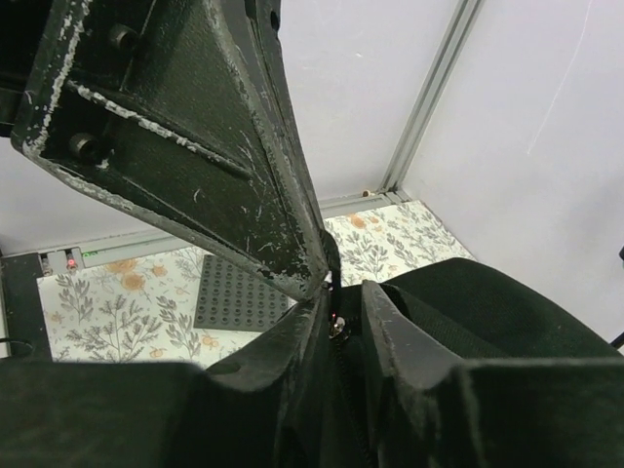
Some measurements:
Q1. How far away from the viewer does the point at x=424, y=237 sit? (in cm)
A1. approx. 82.8cm

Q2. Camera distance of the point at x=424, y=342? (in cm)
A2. approx. 8.6cm

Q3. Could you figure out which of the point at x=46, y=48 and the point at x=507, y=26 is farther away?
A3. the point at x=507, y=26

